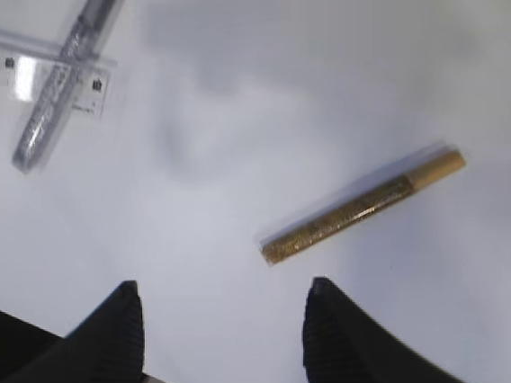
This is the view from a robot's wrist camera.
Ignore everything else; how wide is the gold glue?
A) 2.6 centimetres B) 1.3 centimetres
B

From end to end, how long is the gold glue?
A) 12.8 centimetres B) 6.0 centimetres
A

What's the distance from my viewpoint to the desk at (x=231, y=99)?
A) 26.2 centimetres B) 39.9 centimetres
A

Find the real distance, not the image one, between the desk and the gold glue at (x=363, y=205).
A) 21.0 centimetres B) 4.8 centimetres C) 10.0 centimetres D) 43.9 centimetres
C

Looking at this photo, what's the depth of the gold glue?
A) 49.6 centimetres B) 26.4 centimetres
B

